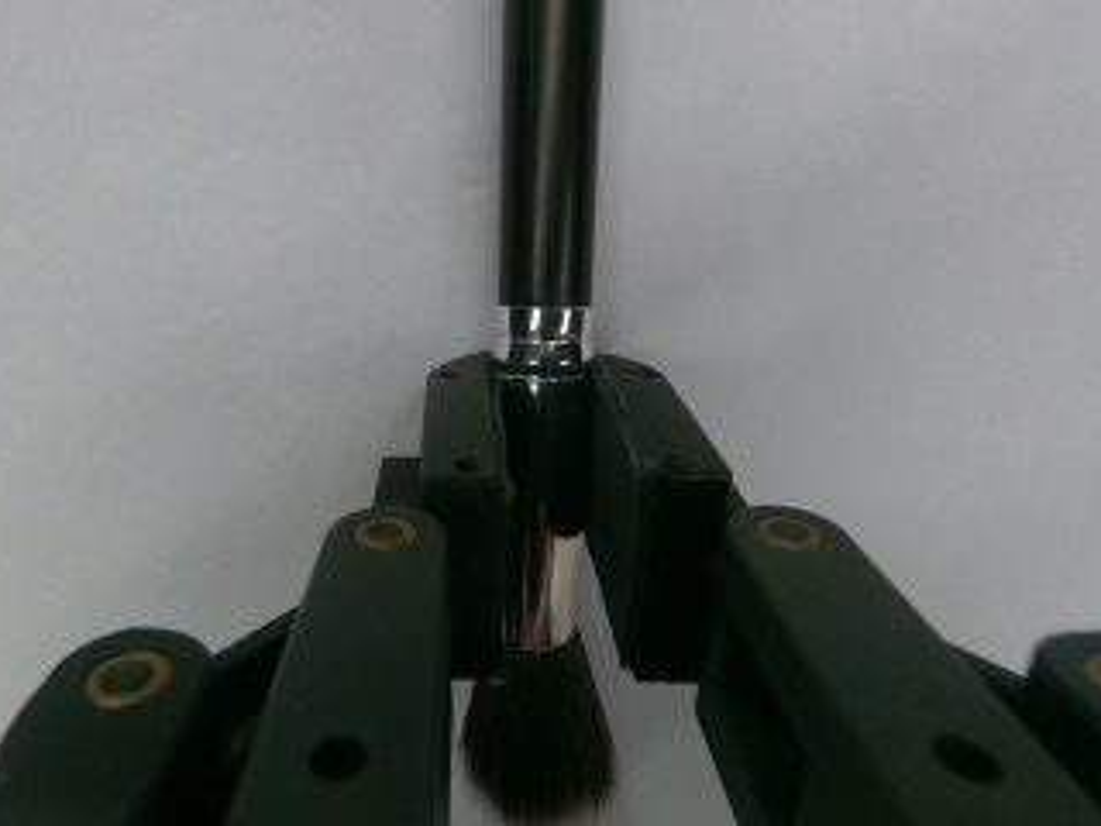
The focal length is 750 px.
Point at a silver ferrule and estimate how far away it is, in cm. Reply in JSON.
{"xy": [541, 335], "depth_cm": 8.6}
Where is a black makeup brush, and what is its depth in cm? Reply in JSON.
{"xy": [538, 731], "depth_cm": 9.2}
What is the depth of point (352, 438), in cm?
11.2
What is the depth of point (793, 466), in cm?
11.3
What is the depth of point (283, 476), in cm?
11.4
